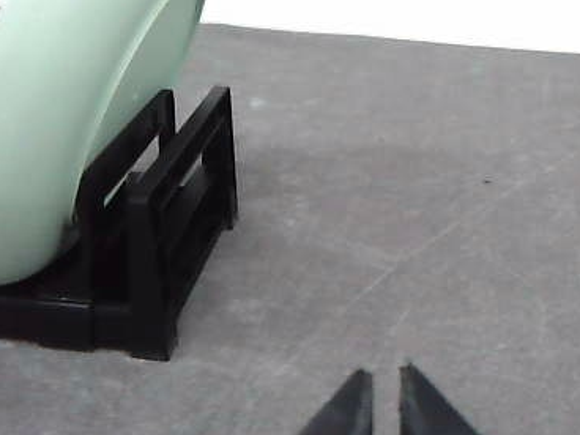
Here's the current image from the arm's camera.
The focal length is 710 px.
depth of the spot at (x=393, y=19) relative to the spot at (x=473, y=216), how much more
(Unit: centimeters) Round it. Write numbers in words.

twenty-nine centimetres

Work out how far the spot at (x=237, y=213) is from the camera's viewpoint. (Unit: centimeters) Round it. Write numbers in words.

forty-one centimetres

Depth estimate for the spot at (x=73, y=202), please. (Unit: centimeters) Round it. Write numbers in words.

twenty-eight centimetres

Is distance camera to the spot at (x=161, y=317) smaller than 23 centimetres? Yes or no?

no

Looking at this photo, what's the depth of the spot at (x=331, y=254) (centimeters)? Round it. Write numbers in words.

thirty-eight centimetres

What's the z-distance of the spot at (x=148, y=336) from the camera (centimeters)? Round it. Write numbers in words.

thirty-one centimetres

